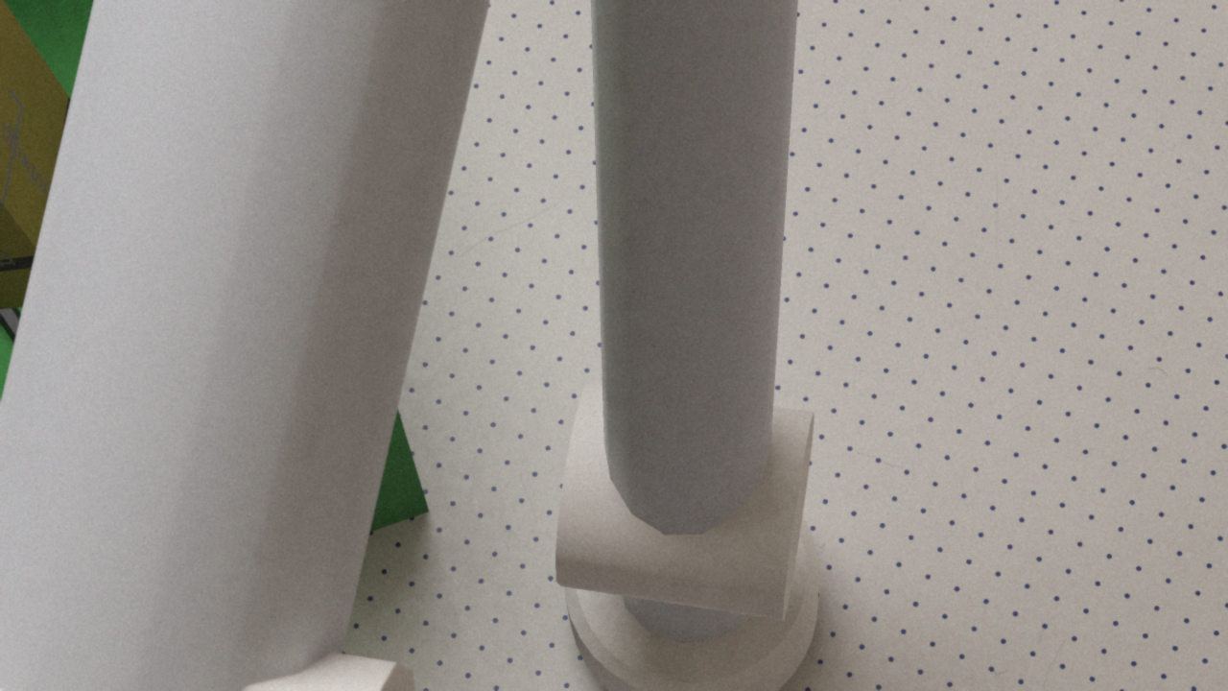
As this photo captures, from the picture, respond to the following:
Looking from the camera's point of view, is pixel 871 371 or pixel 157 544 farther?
pixel 871 371

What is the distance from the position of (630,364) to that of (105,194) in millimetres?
441

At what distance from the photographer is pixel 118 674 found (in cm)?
34.2

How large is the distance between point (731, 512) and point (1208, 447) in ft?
0.708

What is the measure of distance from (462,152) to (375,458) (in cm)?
68.6

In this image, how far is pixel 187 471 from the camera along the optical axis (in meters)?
0.343

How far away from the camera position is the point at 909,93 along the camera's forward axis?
1043 millimetres

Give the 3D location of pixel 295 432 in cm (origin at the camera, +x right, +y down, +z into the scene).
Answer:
(-3.7, 1.0, 34.8)

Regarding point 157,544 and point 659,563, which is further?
point 659,563

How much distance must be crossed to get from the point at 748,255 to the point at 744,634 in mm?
223

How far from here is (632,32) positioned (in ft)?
2.191

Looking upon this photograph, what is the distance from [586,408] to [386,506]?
0.434ft

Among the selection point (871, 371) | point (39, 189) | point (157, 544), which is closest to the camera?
point (157, 544)

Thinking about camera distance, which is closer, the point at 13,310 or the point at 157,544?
the point at 157,544

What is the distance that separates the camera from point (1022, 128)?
1.036 m

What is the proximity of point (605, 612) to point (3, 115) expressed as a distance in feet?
0.821

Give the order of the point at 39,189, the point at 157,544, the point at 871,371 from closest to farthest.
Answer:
1. the point at 157,544
2. the point at 39,189
3. the point at 871,371

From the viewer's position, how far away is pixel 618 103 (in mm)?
695

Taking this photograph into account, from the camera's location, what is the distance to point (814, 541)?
0.981m

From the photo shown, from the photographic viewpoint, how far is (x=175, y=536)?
343 mm

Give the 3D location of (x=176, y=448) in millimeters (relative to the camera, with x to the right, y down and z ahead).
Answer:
(-50, 12, 343)

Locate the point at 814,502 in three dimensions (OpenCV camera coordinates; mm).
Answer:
(66, 52, 987)

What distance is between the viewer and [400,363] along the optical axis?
0.362 metres
